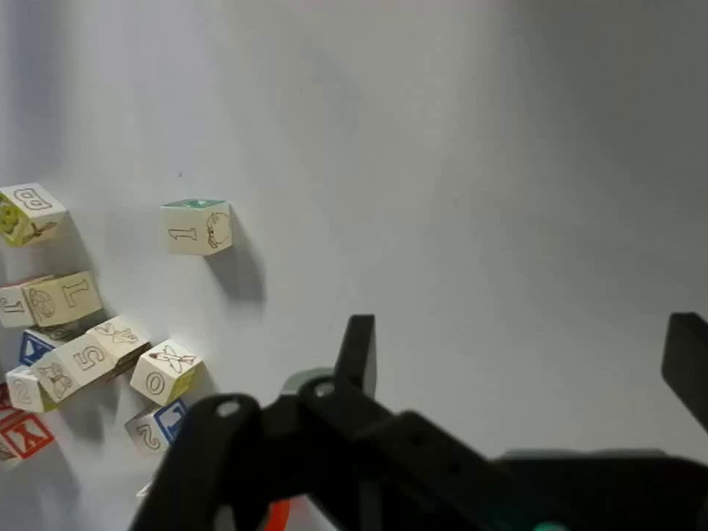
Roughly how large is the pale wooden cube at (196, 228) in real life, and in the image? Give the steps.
True size ≈ 3.5 cm
Opposite edges: (195, 199), (198, 255)
Size in the image = √((198 - 195)² + (255 - 199)²) = 56 px
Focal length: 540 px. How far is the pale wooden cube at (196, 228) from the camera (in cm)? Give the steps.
Distance = focal length × true size / size in the image = 540 × 3.5 / 56 = 33.8 cm
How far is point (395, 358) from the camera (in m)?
0.366
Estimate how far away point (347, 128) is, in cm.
32.7
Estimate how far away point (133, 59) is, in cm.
34.8
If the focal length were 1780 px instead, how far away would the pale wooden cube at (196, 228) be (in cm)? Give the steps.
Distance = focal length × true size / size in the image = 1780 × 3.5 / 56 = 111.2 cm
